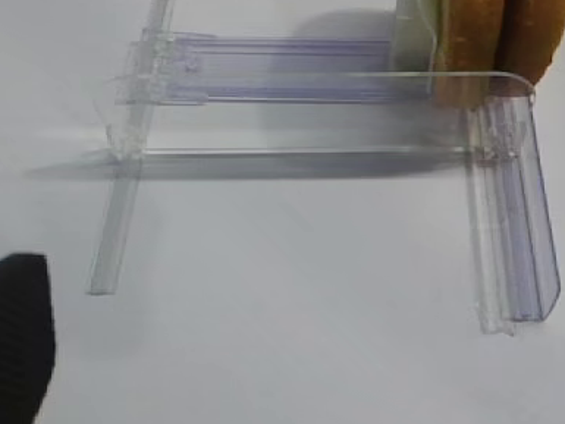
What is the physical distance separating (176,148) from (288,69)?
0.222ft

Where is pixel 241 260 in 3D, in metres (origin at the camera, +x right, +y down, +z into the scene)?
(-0.017, 0.020, 0.302)

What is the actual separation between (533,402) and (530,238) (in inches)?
2.61

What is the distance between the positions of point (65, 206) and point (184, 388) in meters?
0.098

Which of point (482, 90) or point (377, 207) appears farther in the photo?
point (377, 207)

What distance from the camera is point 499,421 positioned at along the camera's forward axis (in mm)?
265

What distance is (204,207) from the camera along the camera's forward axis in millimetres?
315

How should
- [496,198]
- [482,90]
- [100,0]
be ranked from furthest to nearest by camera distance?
1. [100,0]
2. [496,198]
3. [482,90]

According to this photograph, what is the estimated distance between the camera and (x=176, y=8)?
37.3 cm

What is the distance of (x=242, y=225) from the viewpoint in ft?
1.015

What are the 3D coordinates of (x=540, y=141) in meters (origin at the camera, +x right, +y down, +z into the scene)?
(0.117, -0.032, 0.319)

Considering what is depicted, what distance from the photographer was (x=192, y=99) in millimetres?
343

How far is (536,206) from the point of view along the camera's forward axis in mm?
304

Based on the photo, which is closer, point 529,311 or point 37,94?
point 529,311

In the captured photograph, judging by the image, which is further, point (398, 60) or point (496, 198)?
point (398, 60)

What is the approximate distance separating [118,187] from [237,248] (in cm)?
6.3

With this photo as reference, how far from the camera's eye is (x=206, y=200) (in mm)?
317

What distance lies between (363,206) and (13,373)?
213 millimetres

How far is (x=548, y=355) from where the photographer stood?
0.901 feet

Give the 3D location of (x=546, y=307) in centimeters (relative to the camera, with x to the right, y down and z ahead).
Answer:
(10.3, 3.7, 28.3)

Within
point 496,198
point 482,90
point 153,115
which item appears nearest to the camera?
point 482,90

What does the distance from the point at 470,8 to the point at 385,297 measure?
117 millimetres

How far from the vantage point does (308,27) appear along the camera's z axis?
0.361 meters
